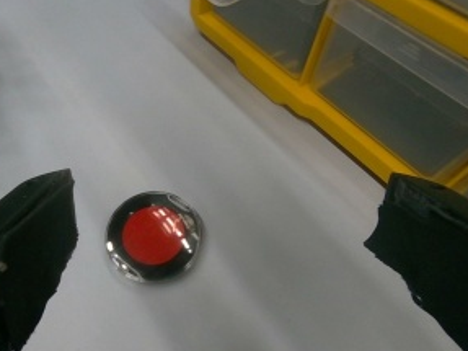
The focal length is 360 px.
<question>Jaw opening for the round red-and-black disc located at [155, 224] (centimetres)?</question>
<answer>Approximately 5.9 centimetres.</answer>
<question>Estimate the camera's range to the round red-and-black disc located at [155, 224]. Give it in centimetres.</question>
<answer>Approximately 23.1 centimetres.</answer>
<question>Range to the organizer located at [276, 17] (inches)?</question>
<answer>Approximately 10.4 inches.</answer>
